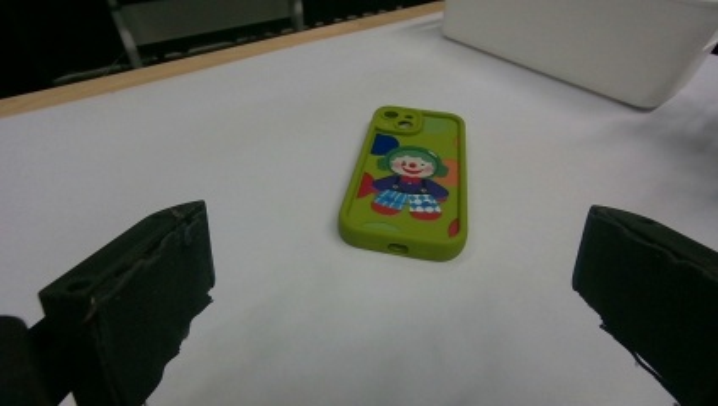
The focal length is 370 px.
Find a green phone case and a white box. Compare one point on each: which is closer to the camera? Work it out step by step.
Green phone case: pixel (402, 215), depth ≈ 21.9 cm
White box: pixel (627, 48), depth ≈ 32.6 cm
Depths: 21.9 < 32.6
Closer to the camera: green phone case
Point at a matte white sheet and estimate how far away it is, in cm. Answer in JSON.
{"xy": [337, 325], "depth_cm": 17.8}
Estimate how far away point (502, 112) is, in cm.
33.5
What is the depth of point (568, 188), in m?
0.258
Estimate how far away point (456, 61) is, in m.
0.423
